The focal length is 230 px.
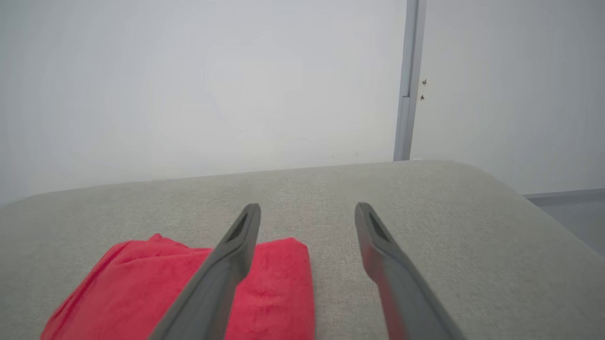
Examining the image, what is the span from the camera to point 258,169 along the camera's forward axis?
2.203 ft

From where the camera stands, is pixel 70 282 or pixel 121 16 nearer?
pixel 70 282

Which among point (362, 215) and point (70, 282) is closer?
point (362, 215)

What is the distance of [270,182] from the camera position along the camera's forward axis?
404mm

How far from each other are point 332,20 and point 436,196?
1.386ft

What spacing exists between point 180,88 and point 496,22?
29.84 inches

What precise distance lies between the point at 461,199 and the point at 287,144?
426 mm

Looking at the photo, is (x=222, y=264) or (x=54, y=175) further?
(x=54, y=175)

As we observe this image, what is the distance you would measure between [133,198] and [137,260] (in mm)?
258

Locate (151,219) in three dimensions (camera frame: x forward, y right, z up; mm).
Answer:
(339, -219, -74)

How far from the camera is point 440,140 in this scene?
64.9 cm

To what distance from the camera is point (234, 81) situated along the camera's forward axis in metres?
0.562

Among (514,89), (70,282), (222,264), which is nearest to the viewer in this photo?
(222,264)

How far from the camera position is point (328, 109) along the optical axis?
0.594m

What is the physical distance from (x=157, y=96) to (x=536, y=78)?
0.957 metres

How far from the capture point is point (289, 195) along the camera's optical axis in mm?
361

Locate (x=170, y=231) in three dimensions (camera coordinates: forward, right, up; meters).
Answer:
(0.308, -0.174, -0.083)

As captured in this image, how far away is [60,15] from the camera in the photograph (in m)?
0.473

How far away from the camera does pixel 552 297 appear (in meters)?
0.185

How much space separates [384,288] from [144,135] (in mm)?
721

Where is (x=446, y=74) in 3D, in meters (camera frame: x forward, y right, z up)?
(0.565, 0.357, 0.234)

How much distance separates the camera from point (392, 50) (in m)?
0.530

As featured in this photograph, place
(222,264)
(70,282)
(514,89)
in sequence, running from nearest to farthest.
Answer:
1. (222,264)
2. (70,282)
3. (514,89)
